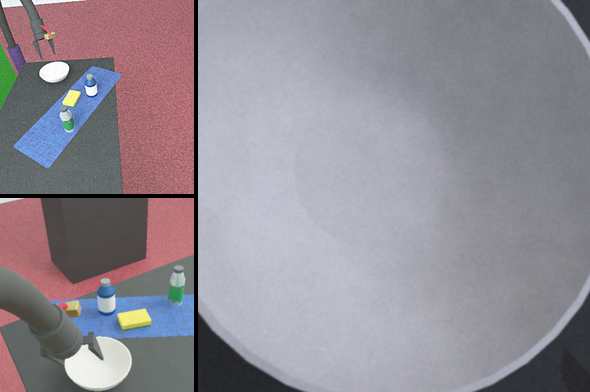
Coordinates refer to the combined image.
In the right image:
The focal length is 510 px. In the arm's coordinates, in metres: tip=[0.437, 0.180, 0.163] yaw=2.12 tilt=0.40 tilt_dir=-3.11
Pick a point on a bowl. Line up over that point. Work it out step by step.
Bowl: pixel (383, 184)
Where the gripper would land: (313, 298)
Gap right in the image ≈ 0.034 m
Gap up in the image ≈ 0.047 m
Image right, in the arm's axes = (cos(yaw), sin(yaw)) = (cos(2.12), sin(2.12)) = (-0.522, 0.853)
Image up, in the arm's axes = (-sin(yaw), cos(yaw)) = (-0.853, -0.522)
Move = gap right × image right + gap up × image up = 0.034 × (-0.522, 0.853) + 0.047 × (-0.853, -0.522) = (-0.058, 0.004) m
Target = tip + move = (0.437, 0.180) + (-0.058, 0.004) = (0.379, 0.184) m
Distance to move = √((-0.058)² + 0.004²) = 0.058 m
Lined up before moving (within 0.02 m)? 0.058 ≥ 0.02, so no
